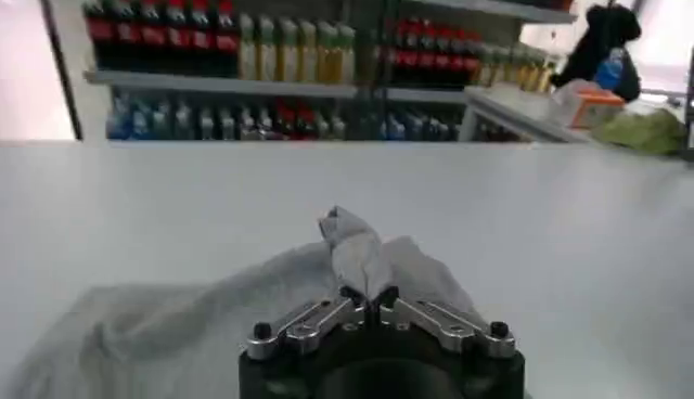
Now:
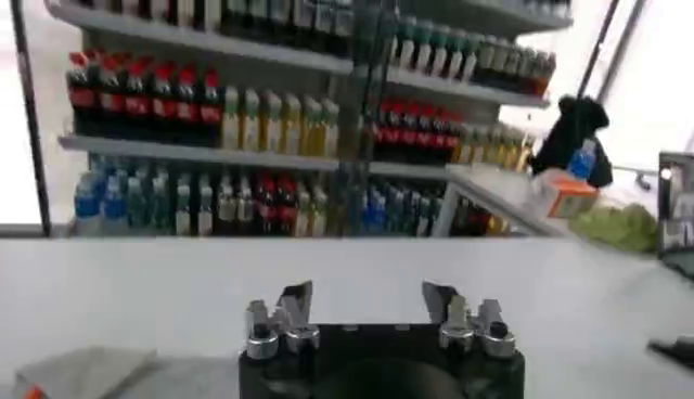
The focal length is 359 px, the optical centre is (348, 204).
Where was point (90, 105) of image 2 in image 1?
[108, 37]
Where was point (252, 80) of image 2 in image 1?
[264, 6]
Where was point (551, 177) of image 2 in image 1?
[575, 87]
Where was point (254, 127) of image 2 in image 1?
[270, 54]
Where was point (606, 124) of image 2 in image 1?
[638, 35]
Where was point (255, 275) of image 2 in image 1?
[293, 167]
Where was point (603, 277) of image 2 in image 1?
[623, 173]
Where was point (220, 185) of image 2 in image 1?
[241, 117]
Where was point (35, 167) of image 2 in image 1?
[66, 101]
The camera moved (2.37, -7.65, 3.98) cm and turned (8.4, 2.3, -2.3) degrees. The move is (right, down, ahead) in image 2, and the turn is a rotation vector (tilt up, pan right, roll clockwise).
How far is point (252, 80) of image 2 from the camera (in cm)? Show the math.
Match in image 1: (264, 6)
Lens distortion: small
Without the rotation = (264, 6) rotated by (-8.4, -2.3, 2.3) degrees = (261, 65)
Parallax in y = 65 − 80 = -15 px
Pixels from centre = 65 − 204 = -139 px
Depth = (focal length × move down − pixels from centre × move ahead) / parallax = (359 × (-7.65) − (-139) × 3.98) / (-15) = (-2746.35 − (-553.22)) / (-15) = -2193.13 / (-15) = 146.2 cm
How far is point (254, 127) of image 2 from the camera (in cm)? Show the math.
Match in image 1: (270, 54)
Lens distortion: small
Without the rotation = (270, 54) rotated by (-8.4, -2.3, 2.3) degrees = (264, 108)
Parallax in y = 108 − 127 = -19 px
Pixels from centre = 108 − 204 = -96 px
Depth = (focal length × move down − pixels from centre × move ahead) / parallax = (359 × (-7.65) − (-96) × 3.98) / (-19) = (-2746.35 − (-382.08)) / (-19) = -2364.27 / (-19) = 124.4 cm
